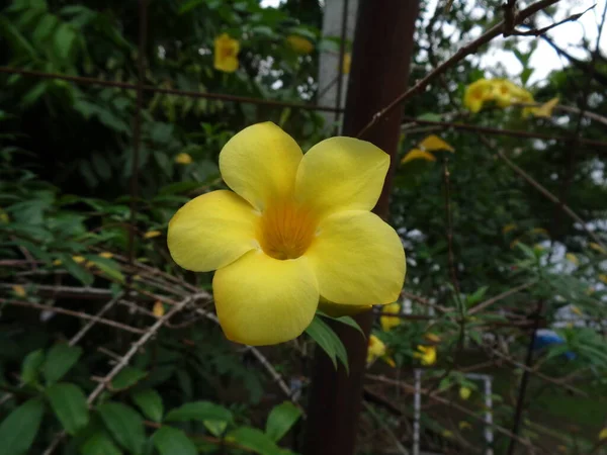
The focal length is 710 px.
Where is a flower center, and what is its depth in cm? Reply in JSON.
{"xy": [286, 231], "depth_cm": 27.6}
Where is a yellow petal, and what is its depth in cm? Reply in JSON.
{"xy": [265, 298], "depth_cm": 22.4}
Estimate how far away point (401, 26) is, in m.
0.39
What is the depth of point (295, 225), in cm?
27.2
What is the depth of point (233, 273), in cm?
23.0
